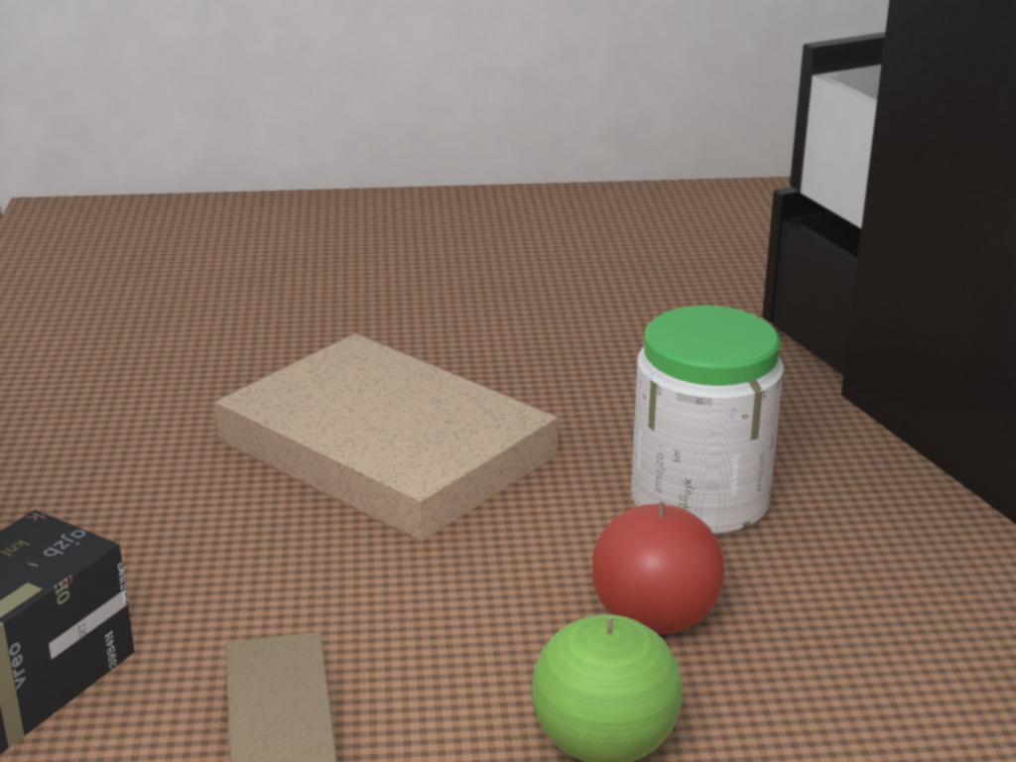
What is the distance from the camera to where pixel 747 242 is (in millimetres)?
1382

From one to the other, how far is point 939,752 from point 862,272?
386 millimetres

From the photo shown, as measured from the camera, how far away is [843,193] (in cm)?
110.6

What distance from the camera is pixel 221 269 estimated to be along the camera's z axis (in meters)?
1.327

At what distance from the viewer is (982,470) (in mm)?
1011

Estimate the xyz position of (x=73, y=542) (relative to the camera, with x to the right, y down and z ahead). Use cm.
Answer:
(-23.3, 8.6, 84.0)

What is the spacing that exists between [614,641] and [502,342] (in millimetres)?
467

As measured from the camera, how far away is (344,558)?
0.957m

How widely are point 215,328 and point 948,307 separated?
21.95 inches

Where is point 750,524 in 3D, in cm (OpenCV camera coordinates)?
(15.2, 9.0, 98.1)

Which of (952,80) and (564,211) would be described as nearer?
(952,80)

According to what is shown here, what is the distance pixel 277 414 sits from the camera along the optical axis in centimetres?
105.0

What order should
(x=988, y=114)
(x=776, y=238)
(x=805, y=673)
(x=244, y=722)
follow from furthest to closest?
(x=776, y=238) > (x=988, y=114) > (x=805, y=673) > (x=244, y=722)

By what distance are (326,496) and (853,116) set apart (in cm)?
44.3

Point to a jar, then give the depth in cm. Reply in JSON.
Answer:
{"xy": [707, 415], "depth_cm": 93.2}

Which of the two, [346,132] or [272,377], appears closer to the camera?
[272,377]

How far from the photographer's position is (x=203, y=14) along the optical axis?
1.399m

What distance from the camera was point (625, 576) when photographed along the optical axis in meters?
0.859
